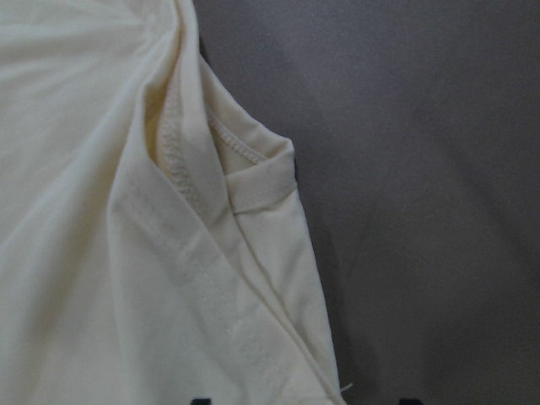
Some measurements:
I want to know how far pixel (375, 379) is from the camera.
about 16 cm
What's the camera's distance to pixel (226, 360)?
about 16 cm
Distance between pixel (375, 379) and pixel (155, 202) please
about 12 cm
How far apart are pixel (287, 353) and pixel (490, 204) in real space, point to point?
about 10 cm
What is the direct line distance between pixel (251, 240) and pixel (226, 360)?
about 5 cm
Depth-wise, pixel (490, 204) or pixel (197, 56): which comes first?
pixel (490, 204)
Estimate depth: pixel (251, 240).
about 17 cm
